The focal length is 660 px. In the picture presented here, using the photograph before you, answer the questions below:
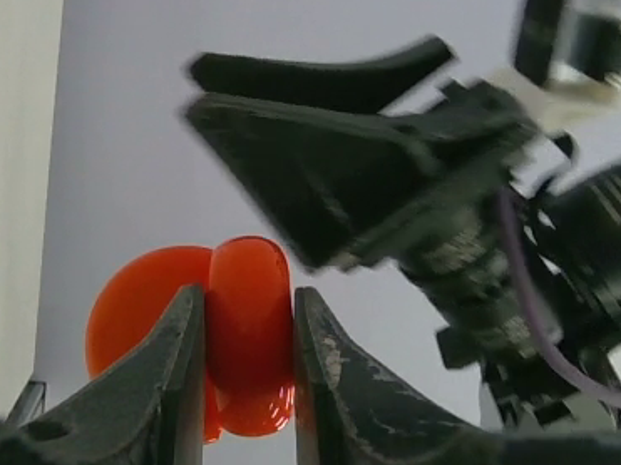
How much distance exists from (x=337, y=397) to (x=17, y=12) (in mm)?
507

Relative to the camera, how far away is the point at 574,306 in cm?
32.4

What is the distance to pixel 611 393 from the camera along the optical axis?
1.088ft

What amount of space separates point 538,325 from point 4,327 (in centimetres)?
46.8

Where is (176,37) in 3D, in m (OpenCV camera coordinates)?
(-0.155, -0.226, 0.738)

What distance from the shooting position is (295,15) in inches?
29.82

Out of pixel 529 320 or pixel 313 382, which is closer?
pixel 313 382

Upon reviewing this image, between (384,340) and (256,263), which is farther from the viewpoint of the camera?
(384,340)

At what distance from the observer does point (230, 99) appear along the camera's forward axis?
0.239 meters

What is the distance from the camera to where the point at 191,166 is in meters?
0.772

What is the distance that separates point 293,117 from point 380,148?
0.034 metres

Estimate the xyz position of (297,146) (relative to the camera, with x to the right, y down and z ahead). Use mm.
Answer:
(-5, -32, 242)

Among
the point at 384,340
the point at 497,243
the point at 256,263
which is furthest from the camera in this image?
the point at 384,340

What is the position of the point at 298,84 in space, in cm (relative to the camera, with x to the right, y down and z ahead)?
(-0.6, -6.7, 29.4)

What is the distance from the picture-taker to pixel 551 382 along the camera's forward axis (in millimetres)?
333

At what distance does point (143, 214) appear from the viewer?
773mm

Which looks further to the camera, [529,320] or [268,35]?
[268,35]

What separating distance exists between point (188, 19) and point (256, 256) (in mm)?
652

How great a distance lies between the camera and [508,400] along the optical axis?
34.0 cm

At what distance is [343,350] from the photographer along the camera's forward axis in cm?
10.2

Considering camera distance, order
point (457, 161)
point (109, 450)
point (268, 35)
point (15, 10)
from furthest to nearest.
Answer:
point (268, 35) → point (15, 10) → point (457, 161) → point (109, 450)

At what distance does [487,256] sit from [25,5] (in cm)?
42.7

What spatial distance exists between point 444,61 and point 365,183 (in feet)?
0.311
